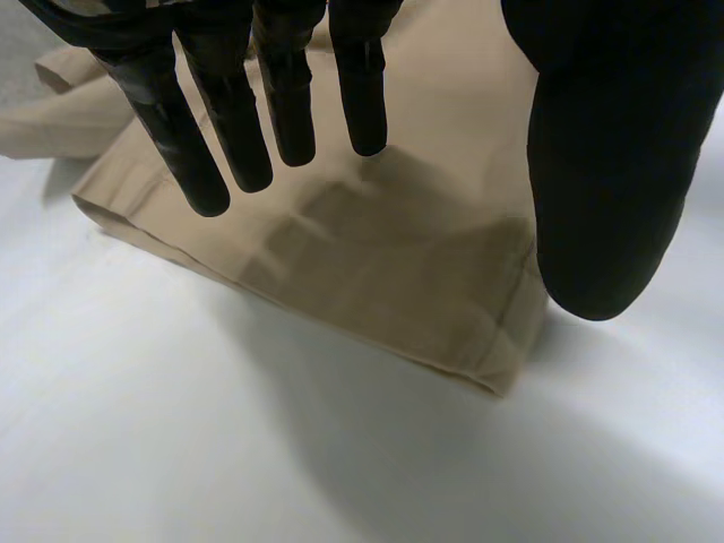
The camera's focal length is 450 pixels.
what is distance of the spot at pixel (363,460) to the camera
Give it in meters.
Its depth is about 0.129 m.
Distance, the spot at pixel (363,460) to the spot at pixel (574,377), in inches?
About 2.5 in apart.
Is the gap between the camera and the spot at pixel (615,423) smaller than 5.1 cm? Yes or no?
no
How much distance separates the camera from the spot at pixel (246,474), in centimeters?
13.9 cm from the camera.
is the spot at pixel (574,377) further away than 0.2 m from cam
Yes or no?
no
